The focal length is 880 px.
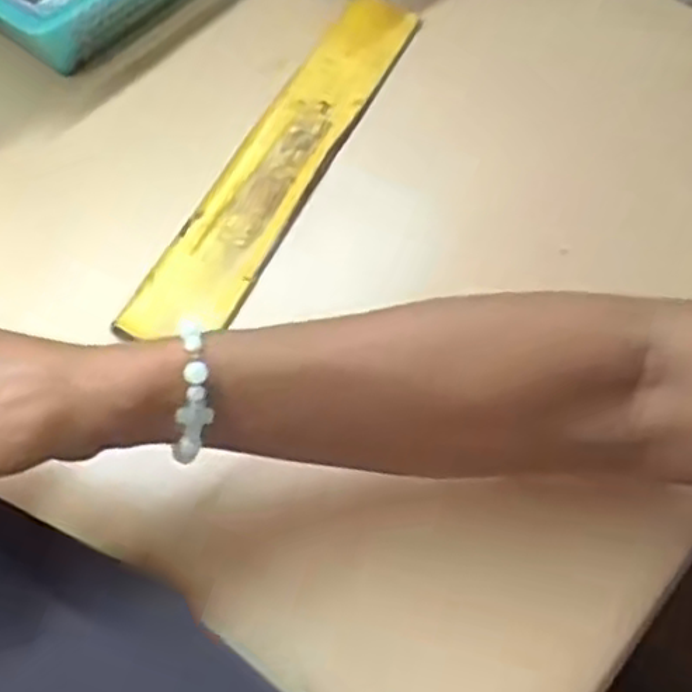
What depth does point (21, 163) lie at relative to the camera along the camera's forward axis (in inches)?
19.23

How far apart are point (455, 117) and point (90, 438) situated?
39.0 cm

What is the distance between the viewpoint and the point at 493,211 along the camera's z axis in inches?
26.63

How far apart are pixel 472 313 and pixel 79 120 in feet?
0.980

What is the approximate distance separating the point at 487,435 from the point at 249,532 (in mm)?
112

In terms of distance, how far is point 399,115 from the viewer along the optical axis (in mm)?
597

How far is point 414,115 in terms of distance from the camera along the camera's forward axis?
0.598 meters

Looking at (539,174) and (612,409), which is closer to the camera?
(612,409)

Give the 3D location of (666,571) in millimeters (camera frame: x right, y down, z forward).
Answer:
(130, 92, 375)

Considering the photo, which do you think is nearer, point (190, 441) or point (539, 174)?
point (190, 441)

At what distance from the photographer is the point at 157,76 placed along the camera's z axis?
51.7cm

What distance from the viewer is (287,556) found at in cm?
37.5

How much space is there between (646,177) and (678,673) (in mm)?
332

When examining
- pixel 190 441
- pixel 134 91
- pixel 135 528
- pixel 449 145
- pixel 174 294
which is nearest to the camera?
pixel 190 441

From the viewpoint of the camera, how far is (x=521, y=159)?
2.079 ft

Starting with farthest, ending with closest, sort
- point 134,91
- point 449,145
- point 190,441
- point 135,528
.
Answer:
point 449,145 > point 134,91 > point 135,528 > point 190,441

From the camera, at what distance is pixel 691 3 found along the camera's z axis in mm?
534

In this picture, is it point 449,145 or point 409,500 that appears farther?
point 449,145

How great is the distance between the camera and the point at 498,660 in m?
0.369

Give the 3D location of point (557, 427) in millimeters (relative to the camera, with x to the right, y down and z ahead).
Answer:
(77, 29, 327)

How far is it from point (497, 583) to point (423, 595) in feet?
0.104

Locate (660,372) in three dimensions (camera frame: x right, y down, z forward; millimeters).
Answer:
(109, 9, 314)

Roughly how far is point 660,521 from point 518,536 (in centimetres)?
5.8
